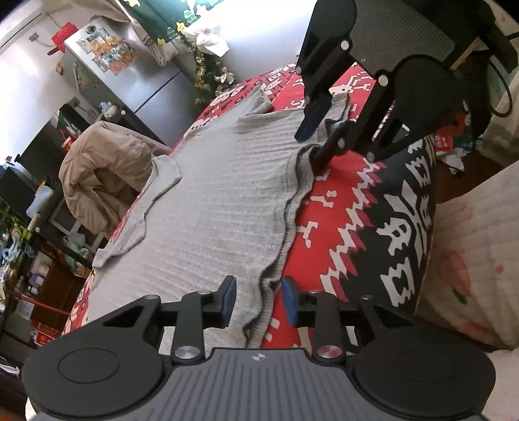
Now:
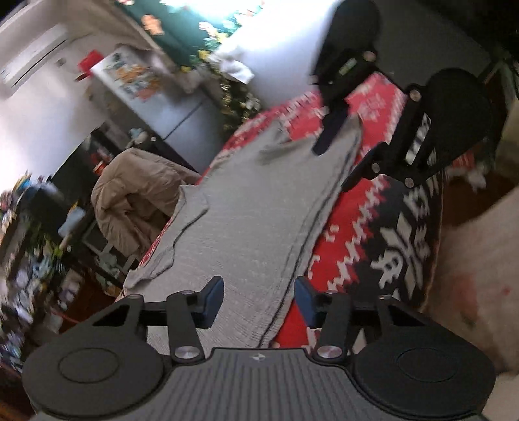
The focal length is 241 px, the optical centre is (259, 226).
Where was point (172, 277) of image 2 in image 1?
[145, 250]
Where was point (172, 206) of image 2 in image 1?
[142, 180]
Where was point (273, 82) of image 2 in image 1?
[249, 57]
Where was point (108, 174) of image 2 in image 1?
[77, 148]
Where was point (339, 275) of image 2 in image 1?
[342, 243]
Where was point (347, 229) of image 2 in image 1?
[347, 194]
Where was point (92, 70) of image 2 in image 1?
[66, 42]
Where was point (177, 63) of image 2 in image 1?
[152, 35]
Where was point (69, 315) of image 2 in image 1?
[40, 301]
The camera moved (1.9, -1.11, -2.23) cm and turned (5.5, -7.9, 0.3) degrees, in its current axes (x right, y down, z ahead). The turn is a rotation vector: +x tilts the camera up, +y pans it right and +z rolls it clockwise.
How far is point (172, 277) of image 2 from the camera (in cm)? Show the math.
In image 1: (145, 250)
Lens distortion: too large to triangulate
Estimated depth: about 34.5 cm
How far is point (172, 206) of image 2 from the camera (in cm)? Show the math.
In image 1: (142, 180)
Lens distortion: too large to triangulate
Estimated depth: about 106.4 cm
